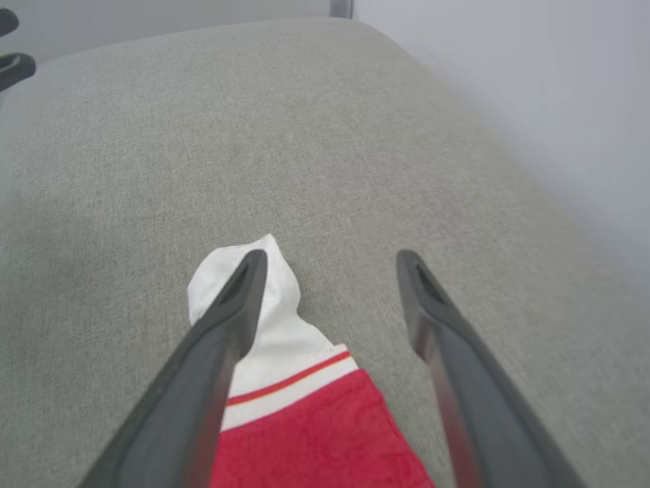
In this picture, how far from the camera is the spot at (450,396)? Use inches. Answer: The camera is 2.7 in from the spot at (450,396).
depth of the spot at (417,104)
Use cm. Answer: Around 36.5 cm.
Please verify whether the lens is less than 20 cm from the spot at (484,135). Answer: No.
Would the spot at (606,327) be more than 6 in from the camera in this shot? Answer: Yes.
